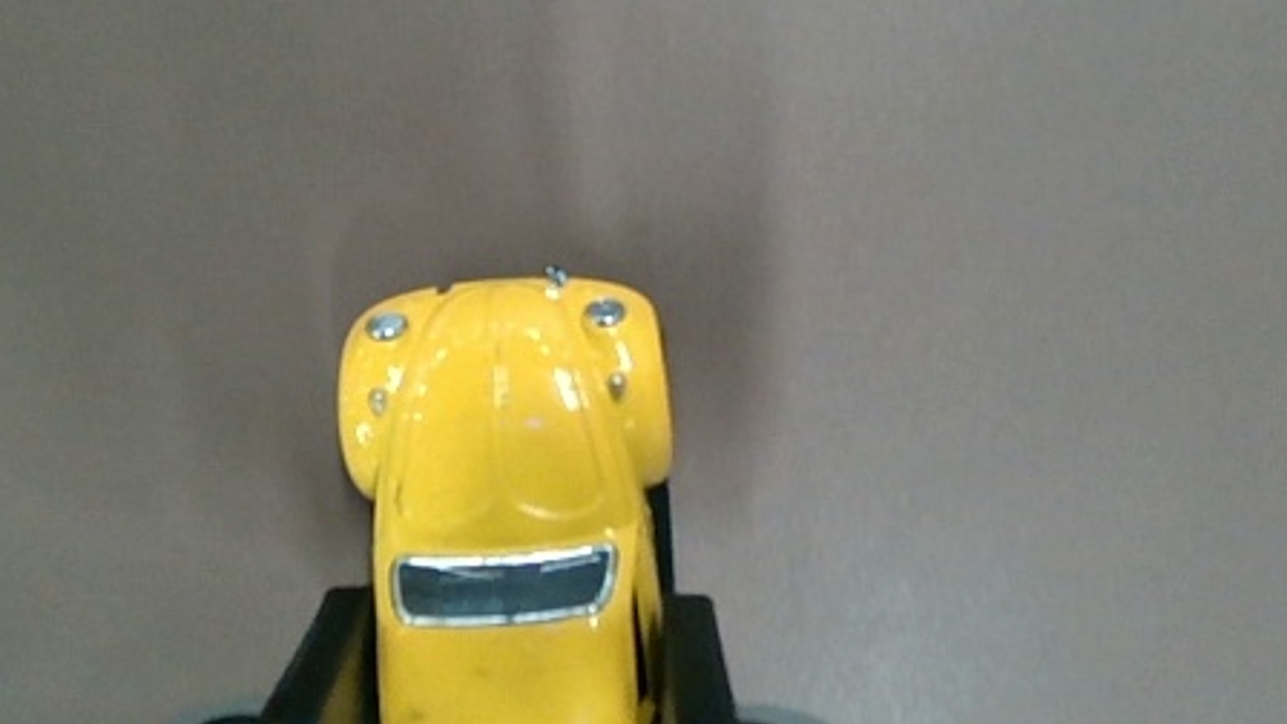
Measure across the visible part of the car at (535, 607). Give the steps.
Real span ≈ 3.8 cm
Edges: (376, 625), (661, 593)
Span in the image = √((661 - 376)² + (625 - 593)²) = 287 px
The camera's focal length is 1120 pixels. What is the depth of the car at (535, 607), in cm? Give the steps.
Distance from the camera = focal length · real span / span in the image = 1120 · 3.8 / 287 = 14.8 cm
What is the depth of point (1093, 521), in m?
0.17
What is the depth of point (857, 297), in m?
0.17
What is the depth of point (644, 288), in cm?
17.0
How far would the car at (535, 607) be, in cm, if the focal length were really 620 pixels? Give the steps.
Distance from the camera = focal length · real span / span in the image = 620 · 3.8 / 287 = 8.2 cm
